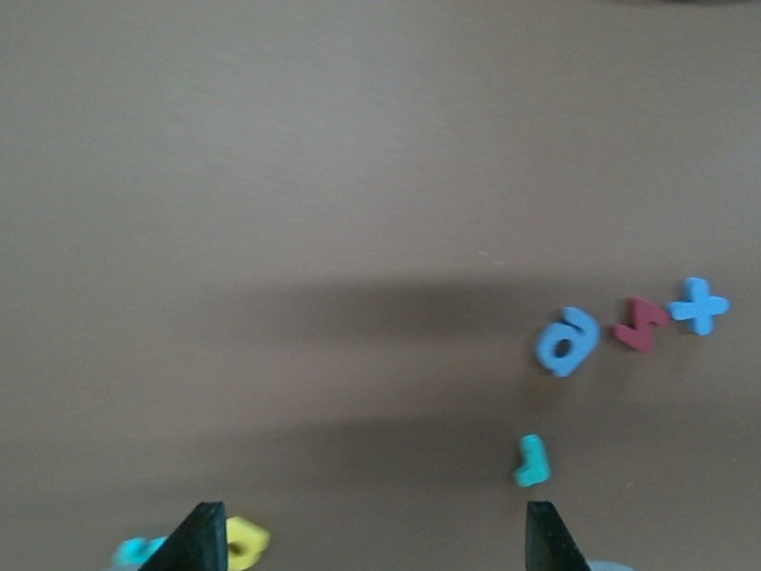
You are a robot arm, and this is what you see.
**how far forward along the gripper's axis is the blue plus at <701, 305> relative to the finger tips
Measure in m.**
0.101 m more.

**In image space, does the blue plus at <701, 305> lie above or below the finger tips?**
The blue plus at <701, 305> appears above the finger tips in the picture.

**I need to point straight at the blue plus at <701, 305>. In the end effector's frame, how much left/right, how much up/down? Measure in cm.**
Shift 16.0 cm to the right and 6.2 cm up.

